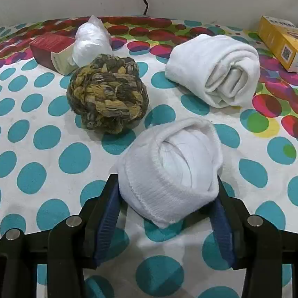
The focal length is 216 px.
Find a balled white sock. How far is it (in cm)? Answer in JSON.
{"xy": [169, 171], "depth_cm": 8.6}
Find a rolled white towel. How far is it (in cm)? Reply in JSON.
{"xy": [215, 70], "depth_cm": 14.0}
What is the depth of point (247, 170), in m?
0.133
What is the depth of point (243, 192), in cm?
12.2
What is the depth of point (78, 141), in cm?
14.8
